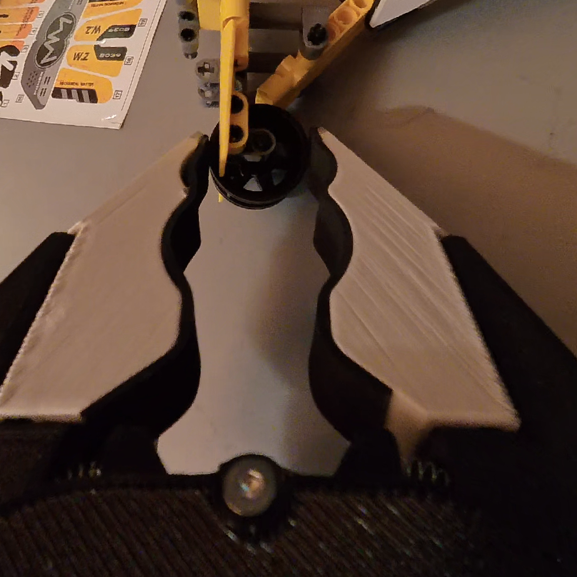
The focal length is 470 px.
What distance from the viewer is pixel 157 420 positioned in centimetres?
7.6

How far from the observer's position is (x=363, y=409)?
7.5 centimetres

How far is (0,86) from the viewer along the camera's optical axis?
226 millimetres

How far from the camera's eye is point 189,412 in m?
0.167

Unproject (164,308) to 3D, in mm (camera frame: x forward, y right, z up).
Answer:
(79, -21, -3)

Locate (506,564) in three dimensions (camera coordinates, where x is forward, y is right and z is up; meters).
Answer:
(0.055, 0.021, -0.026)

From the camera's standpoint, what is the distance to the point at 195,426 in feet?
0.544

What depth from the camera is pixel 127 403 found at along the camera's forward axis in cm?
6.9

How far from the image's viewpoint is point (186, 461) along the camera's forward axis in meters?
0.165

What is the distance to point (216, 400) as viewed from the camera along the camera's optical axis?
16.5 centimetres

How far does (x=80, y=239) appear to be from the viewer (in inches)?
3.54

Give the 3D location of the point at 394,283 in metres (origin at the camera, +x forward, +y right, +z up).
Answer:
(0.087, 0.018, 0.002)
